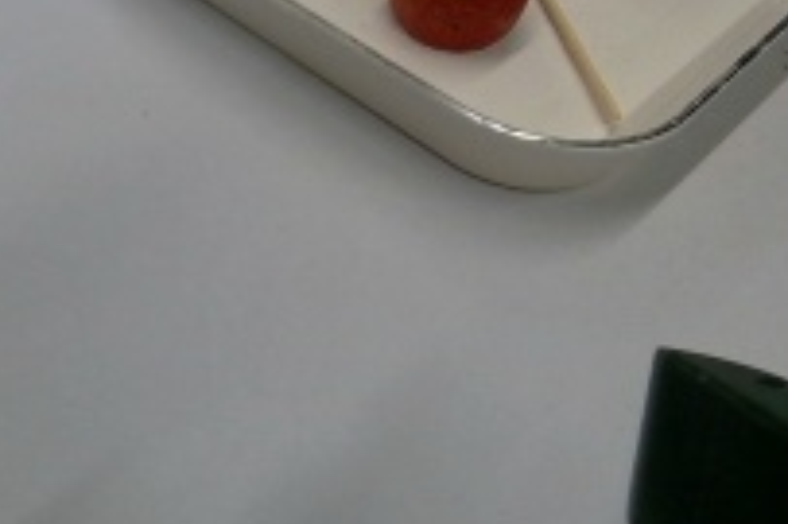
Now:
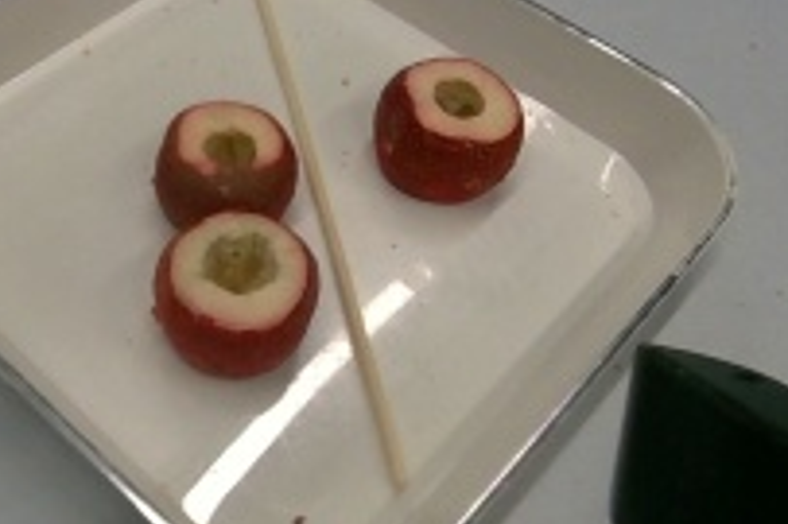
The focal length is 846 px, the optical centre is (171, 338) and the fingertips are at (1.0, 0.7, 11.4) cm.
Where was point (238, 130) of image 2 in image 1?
out of view
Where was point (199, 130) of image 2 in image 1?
out of view
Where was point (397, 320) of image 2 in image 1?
[592, 22]
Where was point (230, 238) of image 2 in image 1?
out of view
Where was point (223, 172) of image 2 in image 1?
out of view
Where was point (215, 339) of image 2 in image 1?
out of view
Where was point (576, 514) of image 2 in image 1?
[764, 164]
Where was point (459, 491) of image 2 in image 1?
[664, 114]
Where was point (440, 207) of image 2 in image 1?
out of view
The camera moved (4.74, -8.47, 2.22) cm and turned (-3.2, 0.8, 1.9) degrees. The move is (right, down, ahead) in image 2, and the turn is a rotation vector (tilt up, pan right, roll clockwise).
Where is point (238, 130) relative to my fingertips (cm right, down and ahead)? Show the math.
Same point in image 1: out of view, so can't triangulate
Depth ≈ 17.3 cm
Right of the camera = (x - centre x) · depth / focal length = (238 - 171) · 17.3 / 846 = 1.4 cm
Down from the camera = (y - centre y) · depth / focal length = (130 - 338) · 17.3 / 846 = -4.3 cm
Offset = (right, down, depth) - fingertips = (1.4, -4.3, 17.3) - (1.0, 0.7, 11.4) = (0.4, -5.0, 5.9) cm
If I closed now, would that point be between the fingertips? no
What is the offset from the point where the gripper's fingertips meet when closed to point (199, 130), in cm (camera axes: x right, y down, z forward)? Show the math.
Same point in image 1: out of view, so can't triangulate
Depth ≈ 17.1 cm
Right of the camera = (x - centre x) · depth / focal length = (199 - 171) · 17.1 / 846 = 0.6 cm
Down from the camera = (y - centre y) · depth / focal length = (130 - 338) · 17.1 / 846 = -4.2 cm
Offset = (right, down, depth) - fingertips = (0.6, -4.2, 17.1) - (1.0, 0.7, 11.4) = (-0.4, -4.9, 5.7) cm
If I closed now, would that point be between the fingertips? no
